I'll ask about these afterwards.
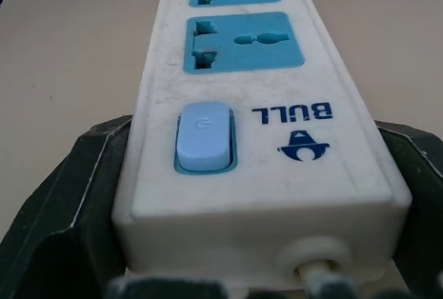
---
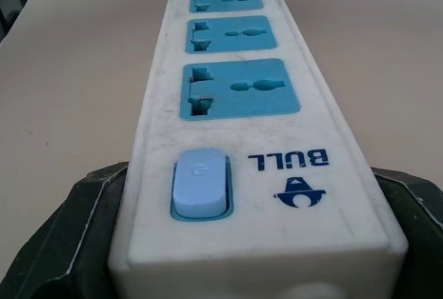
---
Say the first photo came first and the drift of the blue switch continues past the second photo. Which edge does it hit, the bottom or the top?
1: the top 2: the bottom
2
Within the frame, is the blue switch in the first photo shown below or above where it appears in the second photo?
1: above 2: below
1
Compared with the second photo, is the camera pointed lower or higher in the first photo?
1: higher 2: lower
2
